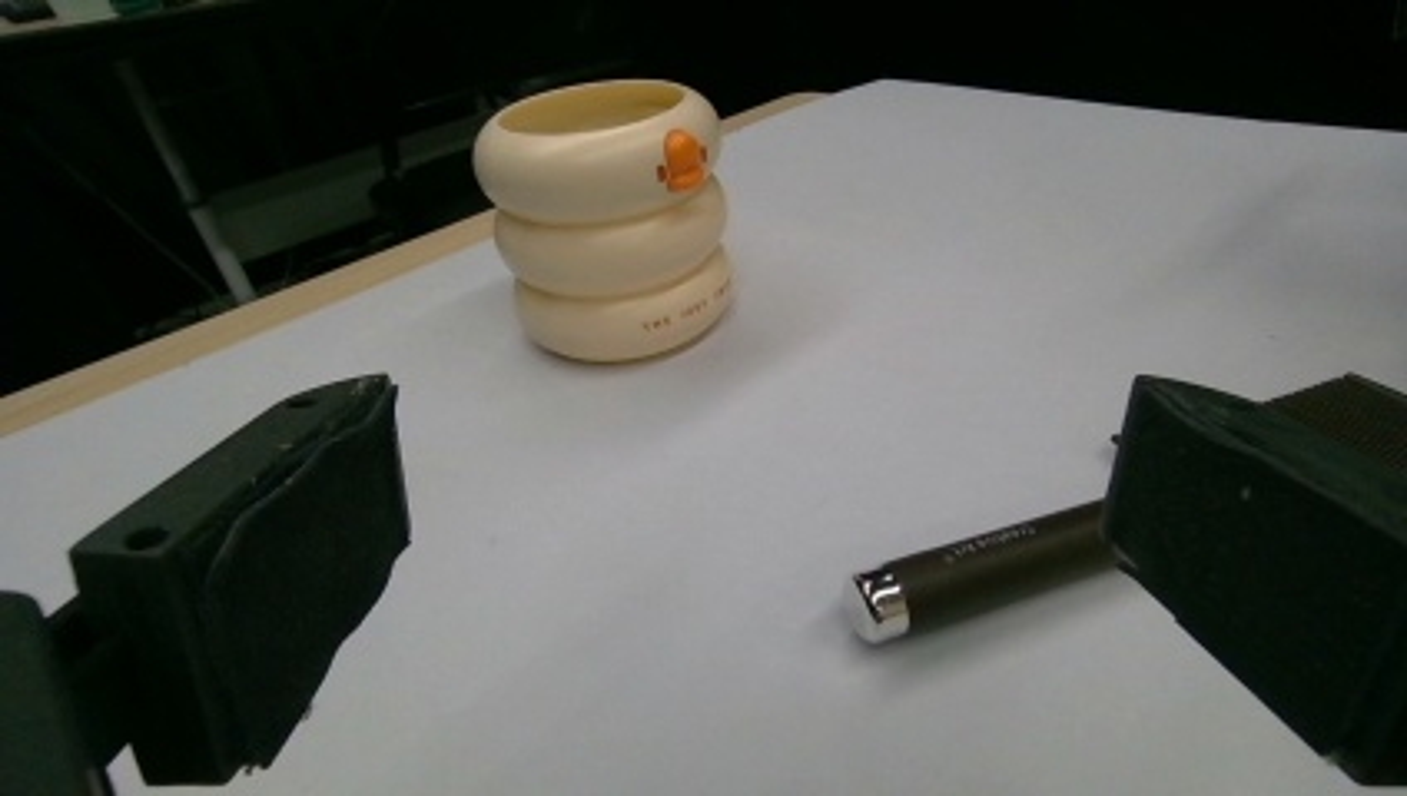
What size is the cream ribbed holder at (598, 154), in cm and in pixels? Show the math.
Real size ~ 12.5 cm
Opposite edges: (591, 85), (616, 359)
Size in the image = sqrt((616 - 591)**2 + (359 - 85)**2) = 275 px
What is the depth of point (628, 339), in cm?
30.3
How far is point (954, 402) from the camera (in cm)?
27.5
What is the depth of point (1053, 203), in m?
0.409
